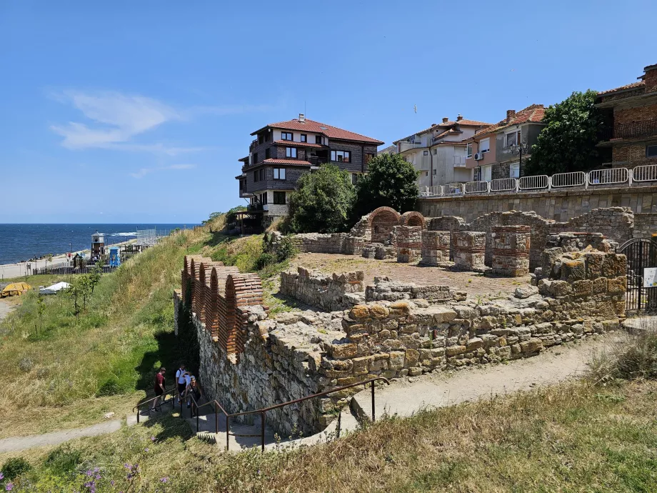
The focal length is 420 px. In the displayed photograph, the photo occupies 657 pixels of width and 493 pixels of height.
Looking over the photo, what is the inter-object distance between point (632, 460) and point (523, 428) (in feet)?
3.46

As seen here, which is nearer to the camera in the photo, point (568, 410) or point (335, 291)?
point (568, 410)

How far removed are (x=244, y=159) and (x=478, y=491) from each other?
174ft

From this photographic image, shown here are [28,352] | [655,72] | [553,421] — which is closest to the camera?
[553,421]

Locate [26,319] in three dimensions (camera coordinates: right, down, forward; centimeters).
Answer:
(-1754, 420, 2412)

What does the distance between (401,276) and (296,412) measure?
969 cm

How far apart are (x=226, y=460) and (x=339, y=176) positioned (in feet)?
103

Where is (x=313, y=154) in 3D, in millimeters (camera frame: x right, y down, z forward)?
(-1622, -9694, 43938)

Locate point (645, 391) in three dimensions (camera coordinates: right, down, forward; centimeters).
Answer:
(435, 198, 570)

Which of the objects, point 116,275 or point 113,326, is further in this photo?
point 116,275

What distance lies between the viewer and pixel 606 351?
752 centimetres

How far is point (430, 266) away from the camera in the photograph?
18.8 meters

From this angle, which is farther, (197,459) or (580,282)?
(580,282)

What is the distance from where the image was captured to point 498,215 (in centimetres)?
2052

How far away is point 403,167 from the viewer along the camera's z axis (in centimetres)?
3306

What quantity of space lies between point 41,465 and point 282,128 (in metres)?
36.7

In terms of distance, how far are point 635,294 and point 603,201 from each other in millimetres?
11410

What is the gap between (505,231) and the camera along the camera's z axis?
15.1 meters

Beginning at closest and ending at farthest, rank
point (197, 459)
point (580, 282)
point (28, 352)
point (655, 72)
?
point (197, 459)
point (580, 282)
point (28, 352)
point (655, 72)

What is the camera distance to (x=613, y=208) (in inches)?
647

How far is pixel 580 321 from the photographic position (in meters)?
8.50

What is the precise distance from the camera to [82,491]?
4.90m

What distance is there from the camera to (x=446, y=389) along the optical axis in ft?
21.3
